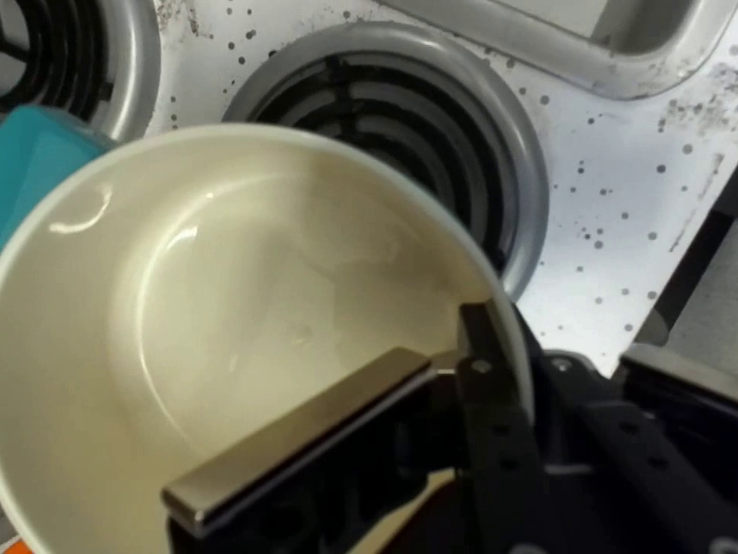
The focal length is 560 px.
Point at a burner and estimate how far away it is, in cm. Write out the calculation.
Pixel: (409, 123)
Edges: (282, 48), (546, 205)
Apparent size = √((546 - 282)² + (205 - 48)²) = 307 px
Real size ≈ 11.0 cm
Depth = focal length · real size / apparent size = 560 · 11.0 / 307 = 20.1 cm
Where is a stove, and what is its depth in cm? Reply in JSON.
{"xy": [202, 85], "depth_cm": 22.6}
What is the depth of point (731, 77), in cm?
19.4
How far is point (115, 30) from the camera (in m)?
0.213
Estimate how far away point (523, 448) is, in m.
0.090
